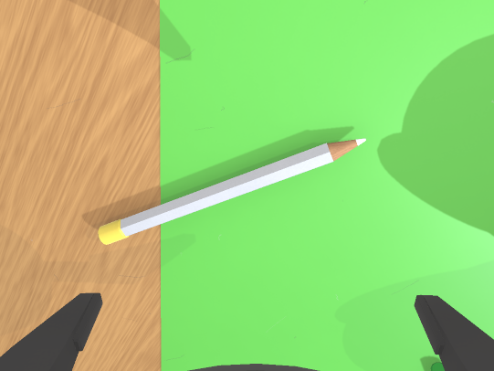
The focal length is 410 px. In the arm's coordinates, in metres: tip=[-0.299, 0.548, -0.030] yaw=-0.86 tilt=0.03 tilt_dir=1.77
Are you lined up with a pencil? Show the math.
Pencil: at (226, 190)
Where the gripper would land: (260, 186)
Error right in the image ≈ -0.015 m
Error up in the image ≈ -0.003 m
Image right, in the arm's axes = (cos(yaw), sin(yaw)) = (cos(-0.86), sin(-0.86)) = (0.652, -0.758)
Image up, in the arm's axes = (-sin(yaw), cos(yaw)) = (0.758, 0.652)
Move = error right · image right + error up · image up = -0.015 · (0.652, -0.758) + (-0.003) · (0.758, 0.652) = (-0.012, 0.009) m
Target = tip + move = (-0.299, 0.548) + (-0.012, 0.009) = (-0.311, 0.557) m
Distance to move = √((-0.012)² + 0.009²) = 0.015 m
Lined up (within 0.02 m)? 0.015 < 0.02, so yes
